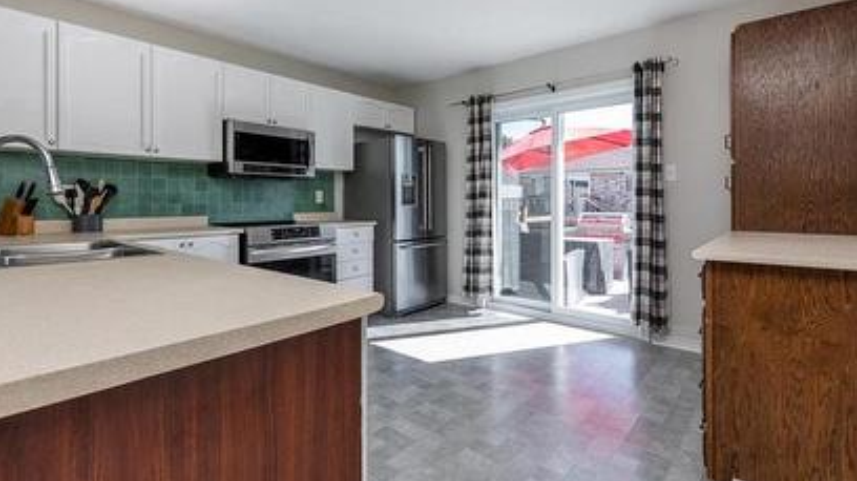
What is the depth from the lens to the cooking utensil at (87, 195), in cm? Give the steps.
Edge pixels: (81, 178), (86, 213)
Real span parallel to the image plane ≈ 20.8 cm
Apparent span = √((86 − 81)² + (213 − 178)²) = 35 px
Focal length ≈ 460 px
Distance from the camera = focal length × real span / apparent span = 460 × 20.8 / 35 = 273.4 cm
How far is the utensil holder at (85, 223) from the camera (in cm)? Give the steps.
Edge pixels: (71, 224), (103, 223)
Real span parallel to the image plane ≈ 18.5 cm
Apparent span = √((103 − 71)² + (224 − 223)²) = 32 px
Distance from the camera = focal length × real span / apparent span = 460 × 18.5 / 32 = 265.9 cm
